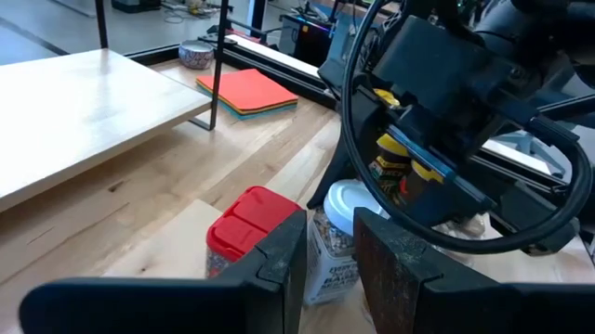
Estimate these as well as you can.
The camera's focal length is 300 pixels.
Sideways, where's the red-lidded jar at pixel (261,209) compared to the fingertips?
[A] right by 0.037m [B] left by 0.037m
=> B
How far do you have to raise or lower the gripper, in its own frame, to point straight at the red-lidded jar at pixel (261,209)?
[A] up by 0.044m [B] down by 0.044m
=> B
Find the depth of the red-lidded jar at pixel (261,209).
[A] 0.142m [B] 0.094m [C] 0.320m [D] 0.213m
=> D
